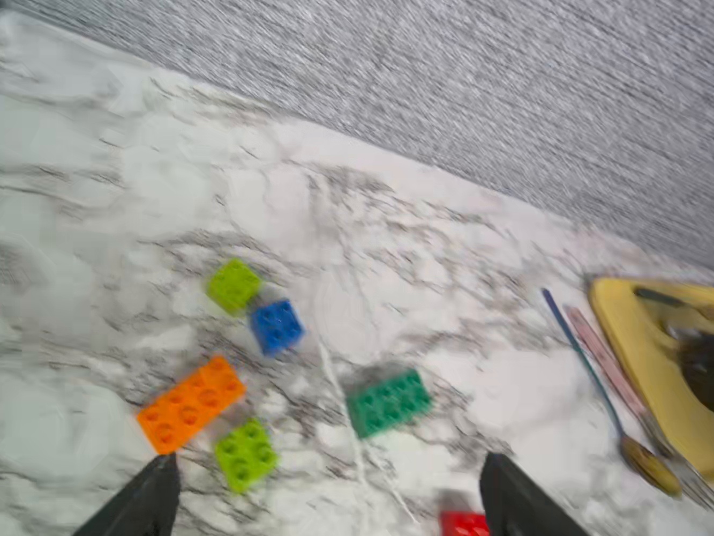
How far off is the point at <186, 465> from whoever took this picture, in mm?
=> about 220 mm
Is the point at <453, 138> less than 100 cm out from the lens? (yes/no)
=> yes
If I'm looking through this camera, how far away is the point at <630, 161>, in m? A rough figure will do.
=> about 0.50 m
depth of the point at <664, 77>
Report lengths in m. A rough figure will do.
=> about 0.42 m
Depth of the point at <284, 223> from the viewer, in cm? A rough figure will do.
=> about 34 cm
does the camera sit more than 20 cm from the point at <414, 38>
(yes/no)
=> yes
